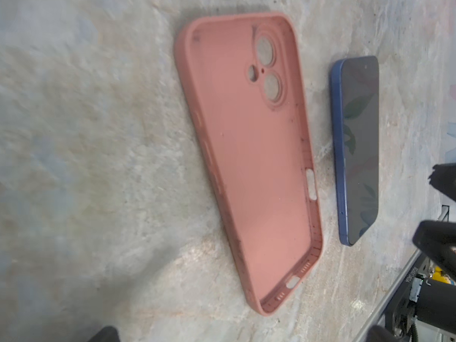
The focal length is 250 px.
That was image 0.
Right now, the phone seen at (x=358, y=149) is 18.3cm from the gripper tips.
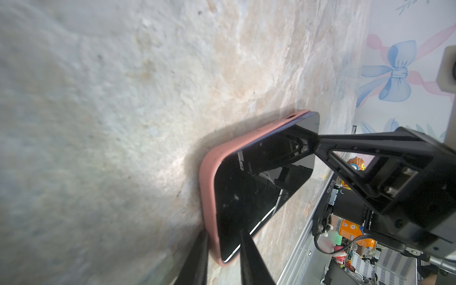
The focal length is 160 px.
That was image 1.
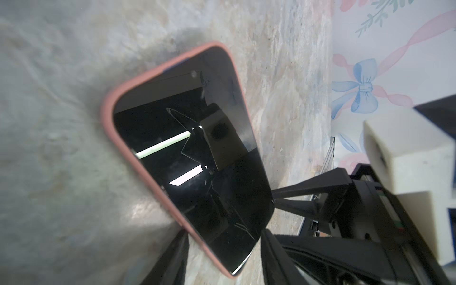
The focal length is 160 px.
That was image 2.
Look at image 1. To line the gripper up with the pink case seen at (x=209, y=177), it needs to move 0.6cm to the left.
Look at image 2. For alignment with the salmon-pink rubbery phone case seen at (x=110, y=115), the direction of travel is left.
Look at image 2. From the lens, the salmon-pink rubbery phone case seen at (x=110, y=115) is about 6.2cm away.
